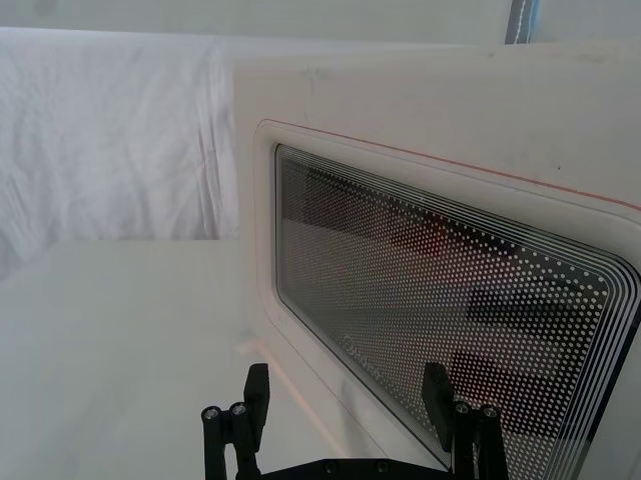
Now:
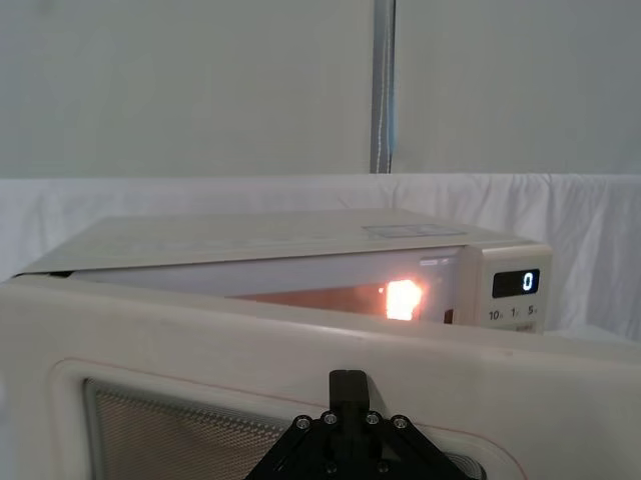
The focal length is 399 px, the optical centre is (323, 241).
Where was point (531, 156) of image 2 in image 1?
out of view
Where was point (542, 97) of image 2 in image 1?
out of view
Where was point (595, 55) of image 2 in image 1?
out of view
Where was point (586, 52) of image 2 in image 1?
out of view
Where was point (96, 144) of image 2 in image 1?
[242, 15]
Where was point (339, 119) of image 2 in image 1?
out of view
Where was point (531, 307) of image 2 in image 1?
out of view
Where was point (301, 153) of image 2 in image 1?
[434, 32]
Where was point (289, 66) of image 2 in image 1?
out of view
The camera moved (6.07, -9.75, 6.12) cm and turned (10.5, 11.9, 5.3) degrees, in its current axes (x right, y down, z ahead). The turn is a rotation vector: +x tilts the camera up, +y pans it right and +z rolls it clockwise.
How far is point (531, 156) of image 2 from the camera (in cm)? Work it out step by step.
Match in image 1: out of view, so can't triangulate
Estimated depth ~ 103.6 cm
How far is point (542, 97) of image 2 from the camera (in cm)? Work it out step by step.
Match in image 1: out of view, so can't triangulate
Estimated depth ~ 100.6 cm
